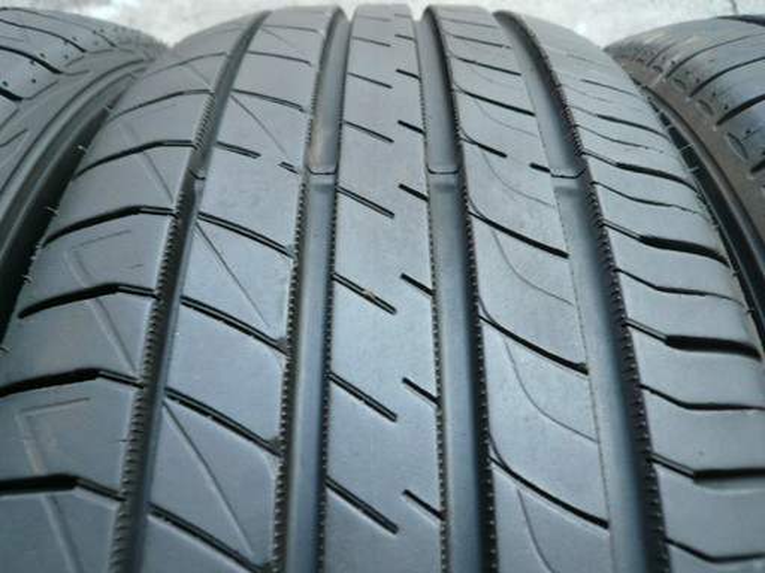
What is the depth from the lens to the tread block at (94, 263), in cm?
16.7
